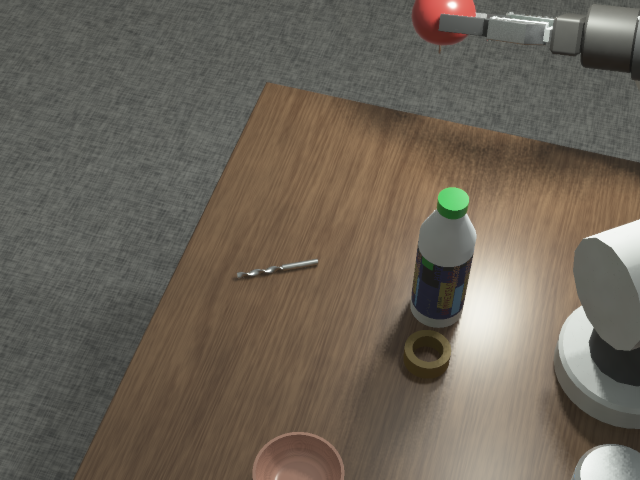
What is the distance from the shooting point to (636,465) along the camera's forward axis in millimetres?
988

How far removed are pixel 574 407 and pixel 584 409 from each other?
0.50 inches

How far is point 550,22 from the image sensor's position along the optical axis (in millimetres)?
1321

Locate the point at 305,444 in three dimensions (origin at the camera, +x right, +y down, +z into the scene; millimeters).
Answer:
(-14, 197, 1102)

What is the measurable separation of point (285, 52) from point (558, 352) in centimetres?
139.7

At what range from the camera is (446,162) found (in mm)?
1370

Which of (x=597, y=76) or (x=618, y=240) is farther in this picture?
(x=597, y=76)

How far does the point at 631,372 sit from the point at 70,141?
1.416 meters

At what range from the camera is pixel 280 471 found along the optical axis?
3.597 ft

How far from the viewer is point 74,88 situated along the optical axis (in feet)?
7.675

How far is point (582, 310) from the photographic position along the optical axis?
1.188 m

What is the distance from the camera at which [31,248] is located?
2.065 meters

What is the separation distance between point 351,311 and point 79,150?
3.765 feet

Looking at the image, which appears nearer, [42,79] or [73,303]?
[73,303]

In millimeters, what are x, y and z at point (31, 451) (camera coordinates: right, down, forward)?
(-455, 333, 1800)

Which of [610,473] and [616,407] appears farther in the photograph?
[616,407]

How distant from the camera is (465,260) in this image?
113.6cm

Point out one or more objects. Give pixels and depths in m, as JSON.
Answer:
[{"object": "bottle", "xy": [443, 261], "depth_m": 1.128}]
